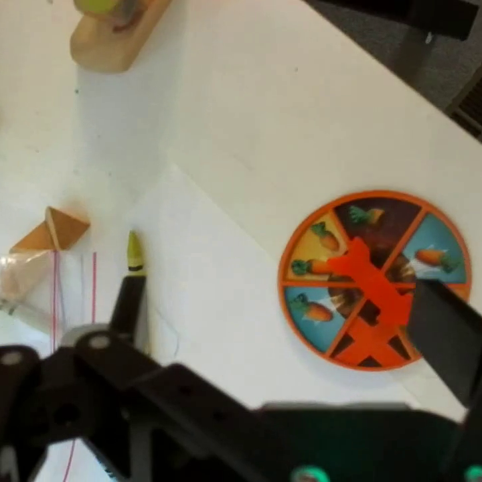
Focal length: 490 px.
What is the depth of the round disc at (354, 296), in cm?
24.9
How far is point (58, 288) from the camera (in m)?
0.28
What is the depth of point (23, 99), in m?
0.26
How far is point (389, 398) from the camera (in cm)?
26.8
